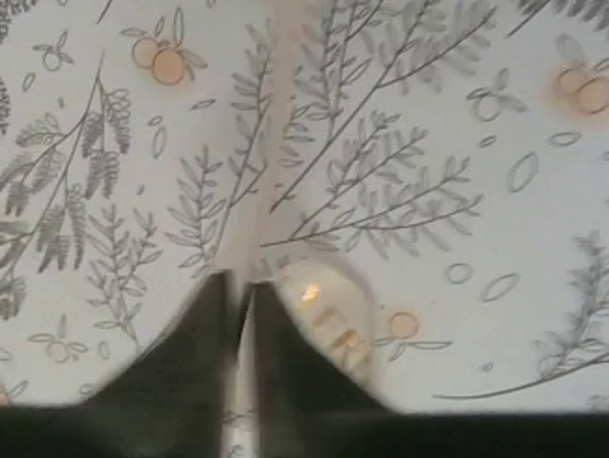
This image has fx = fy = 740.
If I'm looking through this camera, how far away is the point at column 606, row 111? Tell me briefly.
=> 17.9 centimeters from the camera.
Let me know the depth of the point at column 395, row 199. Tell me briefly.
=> I'd say 19.9 centimeters.
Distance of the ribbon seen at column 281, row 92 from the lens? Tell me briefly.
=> Maybe 19.6 centimeters.
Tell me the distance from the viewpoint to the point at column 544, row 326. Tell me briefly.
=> Roughly 20.2 centimeters from the viewpoint.
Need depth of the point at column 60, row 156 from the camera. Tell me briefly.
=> The depth is 21.7 centimeters.
